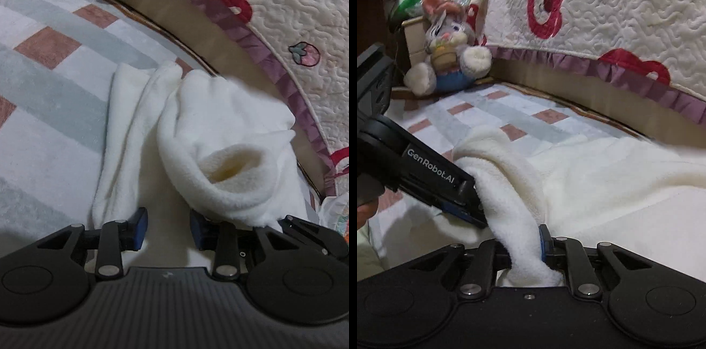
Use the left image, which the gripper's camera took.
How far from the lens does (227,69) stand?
1.314 ft

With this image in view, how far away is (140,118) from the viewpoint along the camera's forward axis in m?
0.179

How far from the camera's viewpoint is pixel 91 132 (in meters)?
0.180

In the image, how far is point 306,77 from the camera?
34.8 centimetres

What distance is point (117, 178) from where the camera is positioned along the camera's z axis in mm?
157

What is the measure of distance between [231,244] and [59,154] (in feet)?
0.496

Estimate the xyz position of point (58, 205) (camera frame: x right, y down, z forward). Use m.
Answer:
(-0.093, 0.026, 0.141)

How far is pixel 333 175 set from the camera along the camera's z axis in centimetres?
52.4

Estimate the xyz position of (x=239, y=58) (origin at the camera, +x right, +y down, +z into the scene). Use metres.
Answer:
(0.146, -0.252, 0.370)

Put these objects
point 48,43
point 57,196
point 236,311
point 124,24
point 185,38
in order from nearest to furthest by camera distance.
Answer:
point 236,311 → point 57,196 → point 48,43 → point 124,24 → point 185,38

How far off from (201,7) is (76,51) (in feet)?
0.820

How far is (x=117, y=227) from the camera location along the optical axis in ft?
0.321

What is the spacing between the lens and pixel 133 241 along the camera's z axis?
3.89 inches

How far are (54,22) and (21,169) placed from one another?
0.223m

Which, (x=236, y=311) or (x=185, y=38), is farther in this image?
(x=185, y=38)

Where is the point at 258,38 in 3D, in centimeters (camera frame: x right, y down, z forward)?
(17.7, -27.7, 31.4)

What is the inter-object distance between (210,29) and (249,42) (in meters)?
0.085

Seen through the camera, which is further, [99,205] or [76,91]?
[76,91]

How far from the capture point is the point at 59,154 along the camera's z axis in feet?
0.502

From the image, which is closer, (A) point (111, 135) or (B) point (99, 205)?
(B) point (99, 205)

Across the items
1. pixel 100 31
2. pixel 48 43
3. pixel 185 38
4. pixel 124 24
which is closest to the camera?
pixel 48 43

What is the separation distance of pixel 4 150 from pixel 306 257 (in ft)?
0.683

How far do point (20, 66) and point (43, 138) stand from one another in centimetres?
9.8
